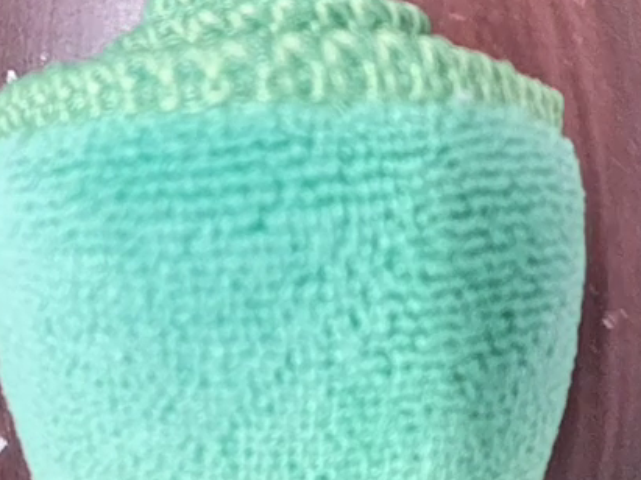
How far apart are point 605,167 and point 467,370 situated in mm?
80

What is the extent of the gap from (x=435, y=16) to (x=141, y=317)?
9.3cm

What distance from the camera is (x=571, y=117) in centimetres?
10.5

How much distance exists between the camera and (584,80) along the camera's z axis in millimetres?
104

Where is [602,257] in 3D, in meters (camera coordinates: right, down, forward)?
(0.063, 0.003, 0.106)

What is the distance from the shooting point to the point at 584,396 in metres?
0.108

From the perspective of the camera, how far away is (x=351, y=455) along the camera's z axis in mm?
47

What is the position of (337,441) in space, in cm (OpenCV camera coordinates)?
(0.2, 1.9, 4.7)

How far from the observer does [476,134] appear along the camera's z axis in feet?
0.157

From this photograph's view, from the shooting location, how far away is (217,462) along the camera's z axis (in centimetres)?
4.6

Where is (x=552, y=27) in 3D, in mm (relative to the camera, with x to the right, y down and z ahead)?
(52, -47, 104)

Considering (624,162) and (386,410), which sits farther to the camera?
(624,162)

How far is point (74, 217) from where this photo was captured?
42 mm

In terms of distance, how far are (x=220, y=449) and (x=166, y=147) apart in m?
0.028

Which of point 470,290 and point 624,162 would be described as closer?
point 470,290

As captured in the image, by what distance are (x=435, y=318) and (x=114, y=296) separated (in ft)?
0.094

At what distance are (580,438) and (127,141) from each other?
0.383 feet

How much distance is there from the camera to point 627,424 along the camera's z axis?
4.24 inches

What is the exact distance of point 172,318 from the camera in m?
0.044
